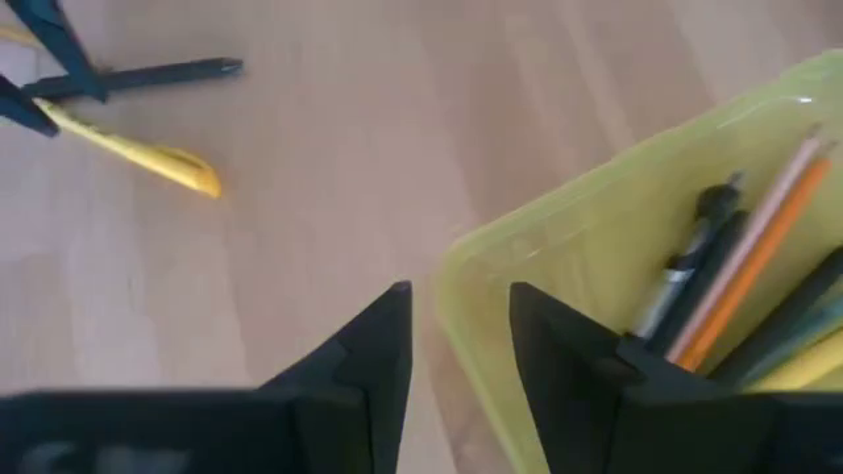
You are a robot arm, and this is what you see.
- remaining TCP advance to the black pen seen at <692, 263>: 9.0 cm
- the black pen seen at <692, 263> L/R of the gripper: Right
- Euclidean distance to the orange pencil seen at <751, 269> from fingertips: 16.7 cm
